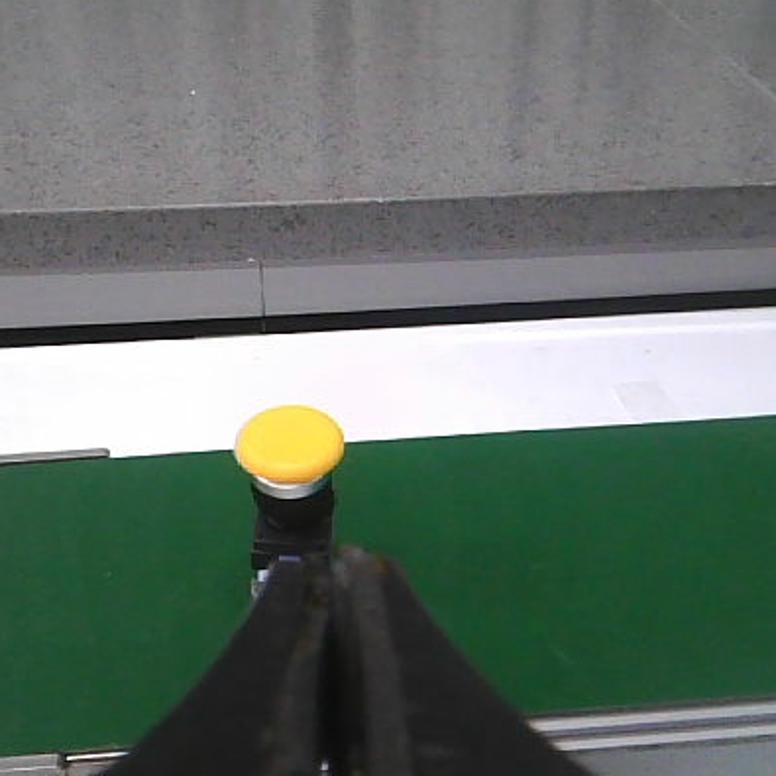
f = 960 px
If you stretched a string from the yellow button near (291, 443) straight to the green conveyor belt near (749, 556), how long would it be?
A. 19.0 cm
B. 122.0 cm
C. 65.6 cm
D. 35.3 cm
A.
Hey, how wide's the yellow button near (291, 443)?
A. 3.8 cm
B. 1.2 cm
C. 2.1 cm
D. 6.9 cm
A.
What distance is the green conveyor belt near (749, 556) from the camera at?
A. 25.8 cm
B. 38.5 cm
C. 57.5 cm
B.
